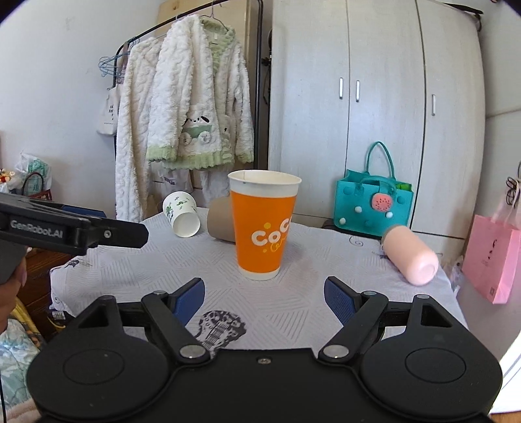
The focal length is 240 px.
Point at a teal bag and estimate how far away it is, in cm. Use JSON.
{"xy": [370, 203], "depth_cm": 82.6}
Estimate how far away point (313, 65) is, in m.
0.873
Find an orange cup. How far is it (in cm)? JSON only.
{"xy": [263, 196], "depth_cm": 26.8}
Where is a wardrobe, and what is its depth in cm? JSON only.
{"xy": [360, 72], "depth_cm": 82.2}
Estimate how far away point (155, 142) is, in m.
0.719
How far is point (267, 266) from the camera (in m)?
0.313
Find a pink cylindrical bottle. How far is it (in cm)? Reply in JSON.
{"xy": [416, 262], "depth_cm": 29.3}
